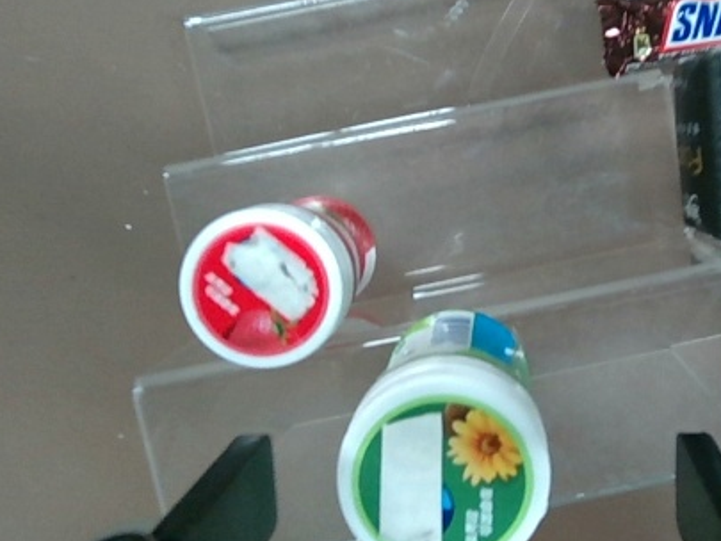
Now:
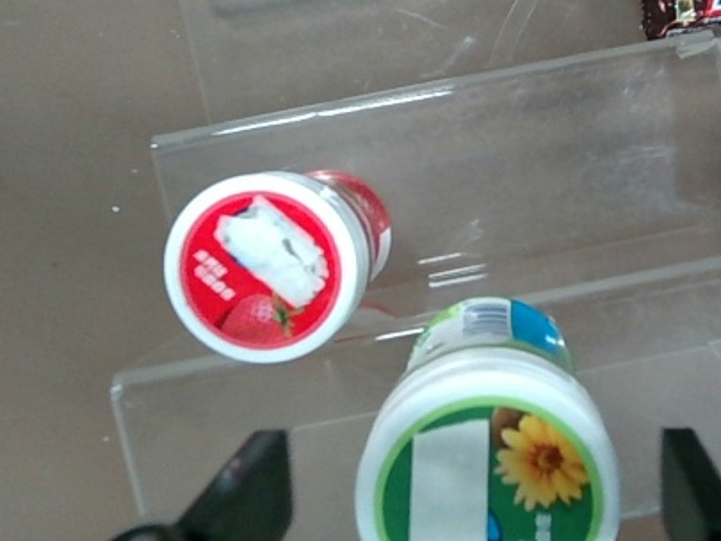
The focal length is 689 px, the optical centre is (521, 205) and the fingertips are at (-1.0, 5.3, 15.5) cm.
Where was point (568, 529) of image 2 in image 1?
[507, 500]
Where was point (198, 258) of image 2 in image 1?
[208, 280]
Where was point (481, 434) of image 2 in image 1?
[436, 424]
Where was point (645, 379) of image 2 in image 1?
[593, 381]
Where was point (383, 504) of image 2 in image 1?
[359, 482]
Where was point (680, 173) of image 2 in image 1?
[633, 196]
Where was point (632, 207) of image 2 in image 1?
[590, 226]
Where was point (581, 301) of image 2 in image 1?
[538, 313]
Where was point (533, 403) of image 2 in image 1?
[477, 400]
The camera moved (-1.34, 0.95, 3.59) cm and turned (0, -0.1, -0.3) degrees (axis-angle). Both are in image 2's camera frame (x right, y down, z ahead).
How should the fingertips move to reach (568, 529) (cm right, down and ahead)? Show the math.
In image 1: (507, 500)
Lens distortion: small
Without the rotation = (507, 500) rotated by (0, 0.1, 0.3) degrees = (507, 500)
Parallax in x = 507 − 568 = -61 px
Pixels from centre = 507 − 521 = -14 px
Depth = (focal length × move right − pixels from centre × move ahead) / parallax = (689 × (-1.34) − (-14) × 3.59) / (-61) = (-923.26 − (-50.26)) / (-61) = -873 / (-61) = 14.3 cm
Right of the camera = (x − centre x) × depth / focal length = (568 − 521) × 14.3 / 689 = 1.0 cm
Down from the camera = (y − centre y) × depth / focal length = (529 − 205) × 14.3 / 689 = 6.7 cm
From the fingertips = (right, down, depth) − fingertips = (1.0, 6.7, 14.3) − (-1.0, 5.3, 15.5) = (2.0, 1.4, -1.2) cm
If I closed now, would that point be between the fingertips? maybe
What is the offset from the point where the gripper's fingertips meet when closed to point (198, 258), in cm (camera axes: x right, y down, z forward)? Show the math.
In image 1: (208, 280)
Lens distortion: small
Without the rotation = (208, 280) rotated by (0, 0.1, 0.3) degrees = (209, 278)
Parallax in y = 278 − 258 = 20 px
Pixels from centre = 278 − 205 = 73 px
Depth = (focal length × move down − pixels from centre × move ahead) / parallax = (689 × 0.95 − 73 × 3.59) / 20 = (654.55 − 262.07) / 20 = 392.48 / 20 = 19.6 cm
Right of the camera = (x − centre x) × depth / focal length = (198 − 521) × 19.6 / 689 = -9.2 cm
Down from the camera = (y − centre y) × depth / focal length = (258 − 205) × 19.6 / 689 = 1.5 cm
From the fingertips = (right, down, depth) − fingertips = (-9.2, 1.5, 19.6) − (-1.0, 5.3, 15.5) = (-8.2, -3.8, 4.1) cm
If I closed now, would that point be between the fingertips? no
